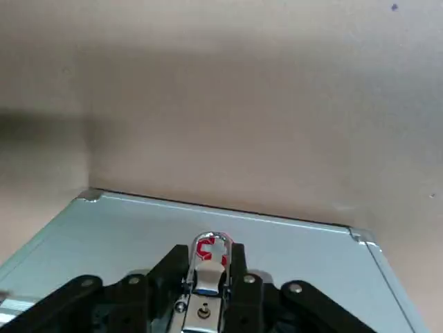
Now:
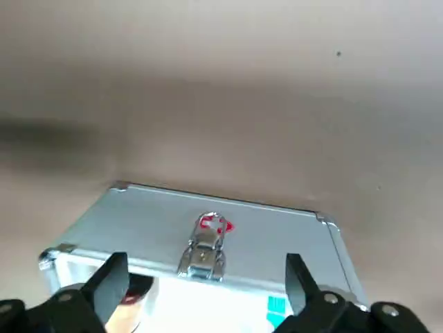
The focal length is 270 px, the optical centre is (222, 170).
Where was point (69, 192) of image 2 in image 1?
[27, 201]
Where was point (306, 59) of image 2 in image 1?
[346, 17]
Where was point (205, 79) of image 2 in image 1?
[202, 48]
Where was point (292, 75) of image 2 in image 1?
[325, 42]
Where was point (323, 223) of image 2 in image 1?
[361, 243]
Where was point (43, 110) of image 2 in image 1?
out of view
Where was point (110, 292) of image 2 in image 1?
on the gripper
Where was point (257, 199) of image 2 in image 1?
[271, 210]
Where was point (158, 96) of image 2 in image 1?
[138, 73]
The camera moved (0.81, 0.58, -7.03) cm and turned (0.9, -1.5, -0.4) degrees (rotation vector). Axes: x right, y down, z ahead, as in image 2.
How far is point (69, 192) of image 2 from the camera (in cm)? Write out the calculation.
Same point in image 1: (27, 201)
Lens distortion: small
Without the rotation = (27, 201) rotated by (-0.9, 1.5, 0.4) degrees = (37, 203)
Parallax in x = 37 − 69 = -32 px
Pixels from centre = 37 − 222 = -185 px
Depth = (focal length × move right − pixels from centre × move ahead) / parallax = (270 × 0.81 − (-185) × (-7.03)) / (-32) = (218.7 − 1300.55) / (-32) = -1081.85 / (-32) = 33.8 cm
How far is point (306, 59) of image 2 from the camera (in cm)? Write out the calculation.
Same point in image 1: (346, 17)
Lens distortion: small
Without the rotation = (346, 17) rotated by (-0.9, 1.5, 0.4) degrees = (355, 22)
Parallax in x = 355 − 306 = 49 px
Pixels from centre = 355 − 222 = 133 px
Depth = (focal length × move right − pixels from centre × move ahead) / parallax = (270 × 0.81 − 133 × (-7.03)) / 49 = (218.7 − (-934.99)) / 49 = 1153.69 / 49 = 23.5 cm
